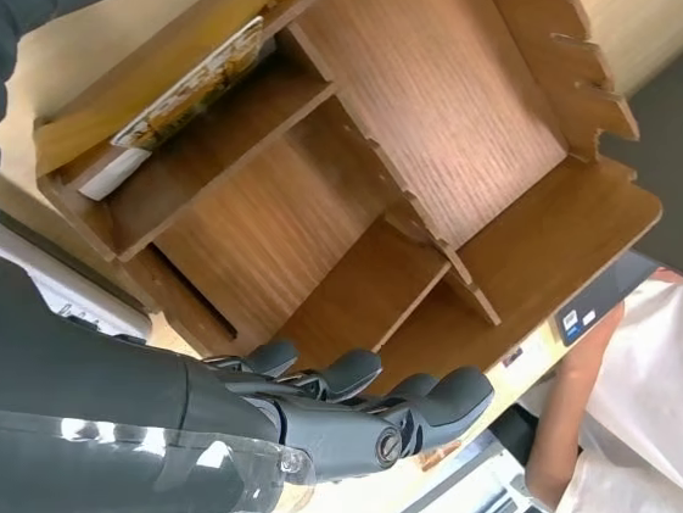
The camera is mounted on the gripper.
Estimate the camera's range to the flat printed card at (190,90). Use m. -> About 0.183 metres.
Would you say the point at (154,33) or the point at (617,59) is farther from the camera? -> The point at (617,59).
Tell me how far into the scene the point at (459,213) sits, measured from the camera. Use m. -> About 0.275 metres.
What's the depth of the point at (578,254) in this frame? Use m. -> About 0.246 metres.
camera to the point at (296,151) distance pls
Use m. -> About 0.239 metres.
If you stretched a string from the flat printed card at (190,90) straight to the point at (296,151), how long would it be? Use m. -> About 0.065 metres.
